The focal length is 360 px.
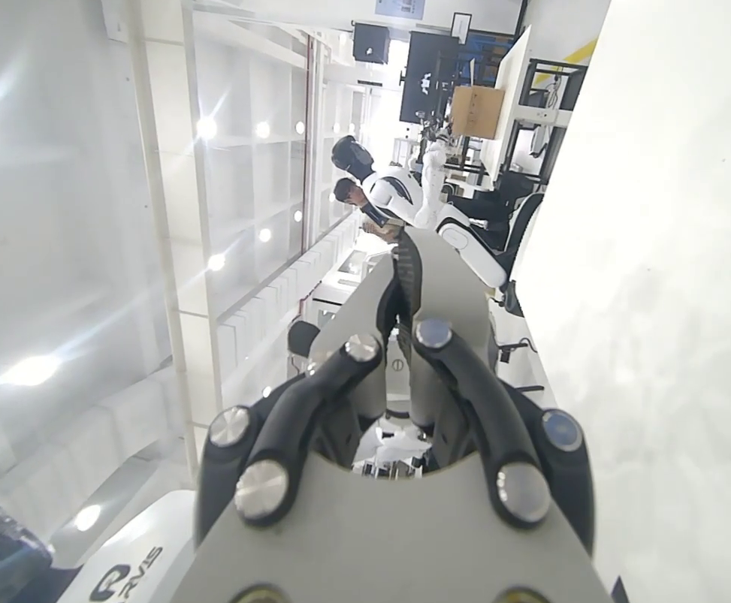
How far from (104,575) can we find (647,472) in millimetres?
532

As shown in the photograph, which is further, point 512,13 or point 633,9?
point 512,13

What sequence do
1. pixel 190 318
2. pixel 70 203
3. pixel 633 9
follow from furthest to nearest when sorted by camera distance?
pixel 190 318, pixel 70 203, pixel 633 9

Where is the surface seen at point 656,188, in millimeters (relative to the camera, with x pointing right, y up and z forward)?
(252, 97, 250)

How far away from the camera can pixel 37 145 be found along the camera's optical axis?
8.792 ft

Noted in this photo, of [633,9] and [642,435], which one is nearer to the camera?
[642,435]

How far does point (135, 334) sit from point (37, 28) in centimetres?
266.1

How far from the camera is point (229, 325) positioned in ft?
14.65

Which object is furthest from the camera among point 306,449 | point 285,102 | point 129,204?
point 285,102

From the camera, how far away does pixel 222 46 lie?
3.44 meters

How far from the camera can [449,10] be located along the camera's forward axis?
3663 millimetres

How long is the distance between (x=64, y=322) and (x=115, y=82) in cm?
209.9

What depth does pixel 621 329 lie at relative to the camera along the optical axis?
0.922 ft

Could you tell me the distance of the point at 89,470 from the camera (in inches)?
144.92

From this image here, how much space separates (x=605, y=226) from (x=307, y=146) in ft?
17.90

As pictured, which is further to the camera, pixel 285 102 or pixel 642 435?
pixel 285 102

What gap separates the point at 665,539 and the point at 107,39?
417.8 cm

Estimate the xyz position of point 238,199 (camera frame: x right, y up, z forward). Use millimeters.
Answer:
(-1502, 1305, 4260)

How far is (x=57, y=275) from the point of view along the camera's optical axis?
3.08m

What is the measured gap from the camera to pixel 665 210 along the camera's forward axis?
0.24m

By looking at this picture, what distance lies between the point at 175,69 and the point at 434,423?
151.73 inches

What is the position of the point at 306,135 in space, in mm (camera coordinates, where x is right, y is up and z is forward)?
(-831, 2599, 5066)

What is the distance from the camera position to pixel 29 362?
3.12 meters
